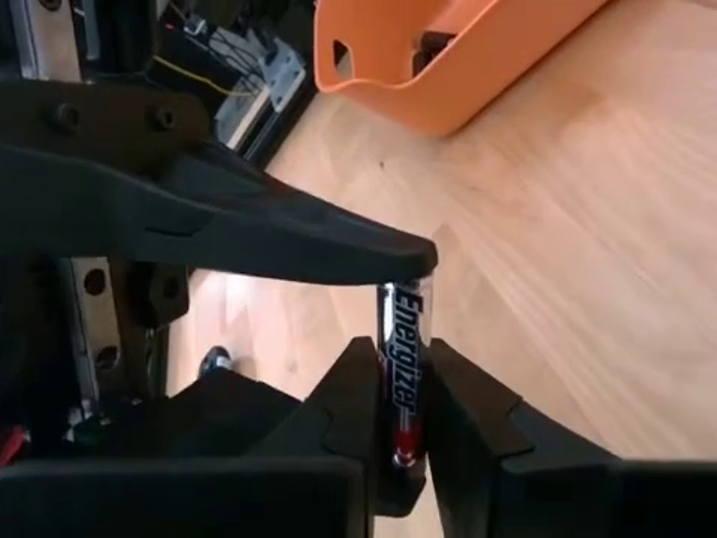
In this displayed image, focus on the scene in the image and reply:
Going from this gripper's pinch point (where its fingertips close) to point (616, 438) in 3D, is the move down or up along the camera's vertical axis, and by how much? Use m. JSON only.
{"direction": "down", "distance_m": 0.036}

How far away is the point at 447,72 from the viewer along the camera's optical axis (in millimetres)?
239

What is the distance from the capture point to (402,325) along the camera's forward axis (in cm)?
8.5

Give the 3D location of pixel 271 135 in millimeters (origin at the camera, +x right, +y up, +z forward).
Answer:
(-90, 138, 501)

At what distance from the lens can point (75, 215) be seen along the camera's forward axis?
8.5 centimetres

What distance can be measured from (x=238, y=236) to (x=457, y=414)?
4.5 cm

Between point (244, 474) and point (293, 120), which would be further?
point (293, 120)

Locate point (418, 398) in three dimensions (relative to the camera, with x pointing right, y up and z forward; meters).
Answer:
(0.011, -0.023, 0.087)

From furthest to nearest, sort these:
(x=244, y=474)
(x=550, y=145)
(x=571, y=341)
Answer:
(x=550, y=145), (x=571, y=341), (x=244, y=474)

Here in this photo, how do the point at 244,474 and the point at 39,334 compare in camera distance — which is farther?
the point at 39,334

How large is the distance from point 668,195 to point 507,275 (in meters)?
0.070

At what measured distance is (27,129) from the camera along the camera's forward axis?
8.4cm

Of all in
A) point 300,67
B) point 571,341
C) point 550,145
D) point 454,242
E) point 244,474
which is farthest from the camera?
point 300,67

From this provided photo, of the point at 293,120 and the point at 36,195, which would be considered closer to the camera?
the point at 36,195

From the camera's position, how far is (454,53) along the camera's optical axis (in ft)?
0.762

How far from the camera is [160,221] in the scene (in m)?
0.083

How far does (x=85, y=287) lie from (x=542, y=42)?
226mm

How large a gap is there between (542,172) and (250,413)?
0.569 ft

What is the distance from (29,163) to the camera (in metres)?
0.081

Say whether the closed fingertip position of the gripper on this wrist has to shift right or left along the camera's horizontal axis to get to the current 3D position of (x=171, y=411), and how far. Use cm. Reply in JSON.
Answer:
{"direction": "left", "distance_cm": 5.9}

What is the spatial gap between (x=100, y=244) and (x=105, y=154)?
2.1 cm

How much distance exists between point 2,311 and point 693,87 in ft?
0.761

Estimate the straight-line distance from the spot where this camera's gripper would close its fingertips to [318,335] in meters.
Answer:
0.212

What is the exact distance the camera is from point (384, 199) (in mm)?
318

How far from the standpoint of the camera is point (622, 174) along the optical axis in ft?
0.628

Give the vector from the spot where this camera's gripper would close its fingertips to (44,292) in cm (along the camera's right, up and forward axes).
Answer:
(-8.5, 1.5, 0.4)

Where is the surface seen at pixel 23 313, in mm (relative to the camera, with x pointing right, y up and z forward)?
(-76, -10, 109)
